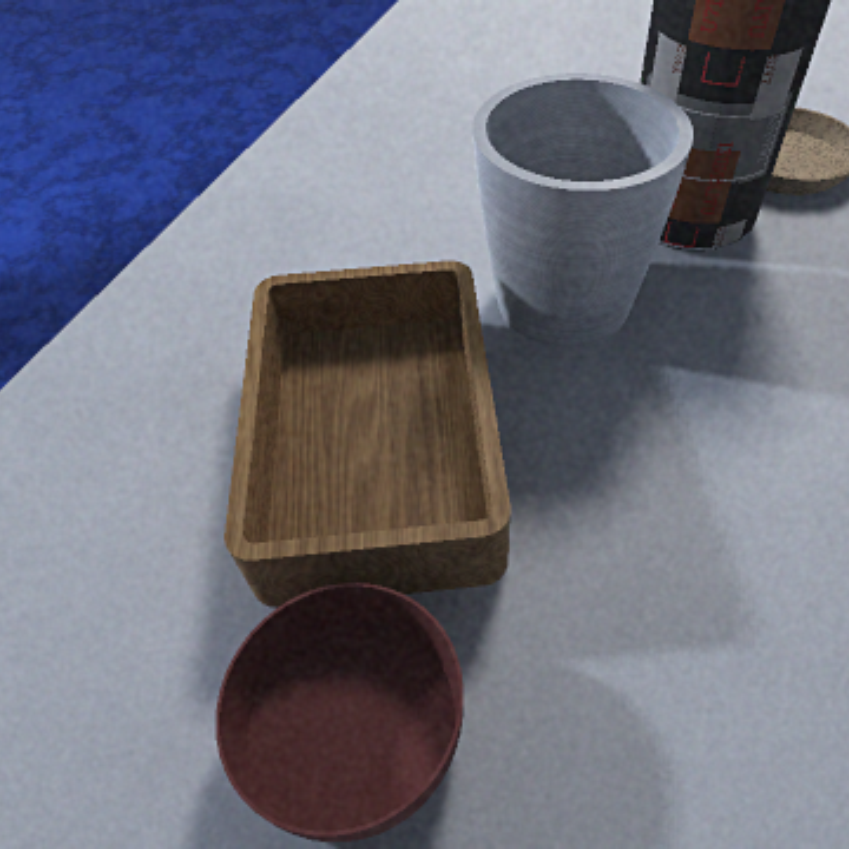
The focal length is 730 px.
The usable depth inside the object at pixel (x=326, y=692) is 2.1 centimetres.
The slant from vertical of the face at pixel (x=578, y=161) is 7°.
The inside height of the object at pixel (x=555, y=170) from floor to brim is 7.9 centimetres.
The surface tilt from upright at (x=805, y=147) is 89°.
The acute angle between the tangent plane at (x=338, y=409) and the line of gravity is 90°.
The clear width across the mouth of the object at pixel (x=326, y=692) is 6.4 centimetres.
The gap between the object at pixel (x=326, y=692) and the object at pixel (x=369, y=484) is 0.6 centimetres.
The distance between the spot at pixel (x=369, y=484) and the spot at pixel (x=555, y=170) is 15.7 centimetres.
